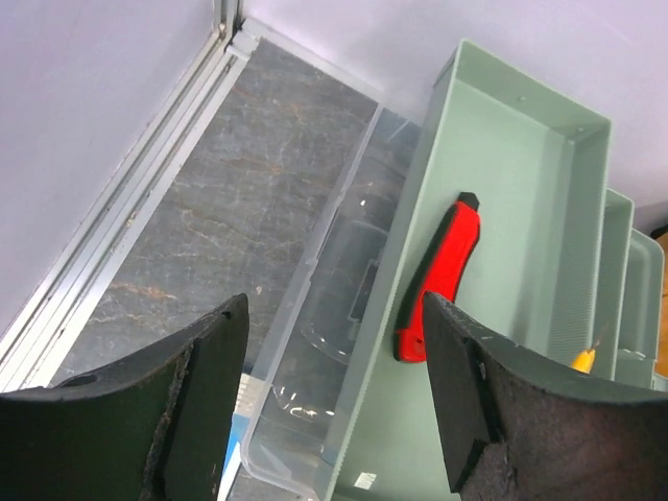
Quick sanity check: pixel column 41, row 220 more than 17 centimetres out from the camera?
yes
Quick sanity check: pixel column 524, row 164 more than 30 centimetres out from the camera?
yes
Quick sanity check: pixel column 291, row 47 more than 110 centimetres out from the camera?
no
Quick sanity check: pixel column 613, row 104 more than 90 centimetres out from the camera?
no
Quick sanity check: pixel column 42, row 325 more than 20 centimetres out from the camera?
yes
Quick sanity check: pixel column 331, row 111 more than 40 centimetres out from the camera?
yes
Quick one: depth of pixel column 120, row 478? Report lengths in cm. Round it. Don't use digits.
seven centimetres
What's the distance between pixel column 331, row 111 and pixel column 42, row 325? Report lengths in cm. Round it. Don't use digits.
forty-four centimetres
